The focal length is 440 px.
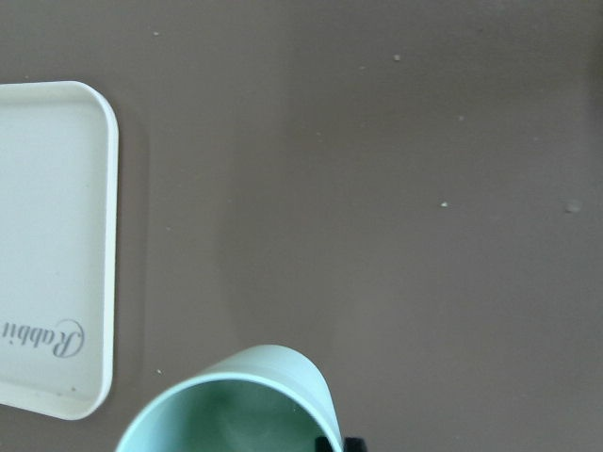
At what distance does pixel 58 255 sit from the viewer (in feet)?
0.979

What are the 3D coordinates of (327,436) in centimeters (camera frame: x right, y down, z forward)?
(0.9, 8.1, 16.6)

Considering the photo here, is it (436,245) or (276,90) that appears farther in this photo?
(276,90)

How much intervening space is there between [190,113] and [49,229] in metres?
0.132

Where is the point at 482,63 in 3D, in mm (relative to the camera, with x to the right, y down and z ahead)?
(91, -81, 219)

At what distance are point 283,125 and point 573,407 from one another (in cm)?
20.8

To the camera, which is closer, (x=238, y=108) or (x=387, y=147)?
(x=387, y=147)

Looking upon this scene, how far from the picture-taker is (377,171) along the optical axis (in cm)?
23.6

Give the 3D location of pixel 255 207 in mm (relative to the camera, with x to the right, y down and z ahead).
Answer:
(-28, -10, 257)

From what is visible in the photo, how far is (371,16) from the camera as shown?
0.234 metres

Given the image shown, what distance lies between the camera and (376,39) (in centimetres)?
23.4

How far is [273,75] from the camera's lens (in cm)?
25.1

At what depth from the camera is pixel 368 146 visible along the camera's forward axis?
0.237m

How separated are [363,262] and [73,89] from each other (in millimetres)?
220

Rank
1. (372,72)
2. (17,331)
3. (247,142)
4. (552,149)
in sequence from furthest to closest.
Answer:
(17,331)
(247,142)
(372,72)
(552,149)

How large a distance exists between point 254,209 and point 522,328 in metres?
0.156

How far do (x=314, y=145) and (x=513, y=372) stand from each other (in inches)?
6.21

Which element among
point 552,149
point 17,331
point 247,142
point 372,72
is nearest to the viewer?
point 552,149

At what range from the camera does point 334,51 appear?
24.1 cm

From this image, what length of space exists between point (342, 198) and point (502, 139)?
0.086 metres

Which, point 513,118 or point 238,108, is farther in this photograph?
point 238,108

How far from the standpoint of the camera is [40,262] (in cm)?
30.3

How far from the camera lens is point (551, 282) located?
21.3cm
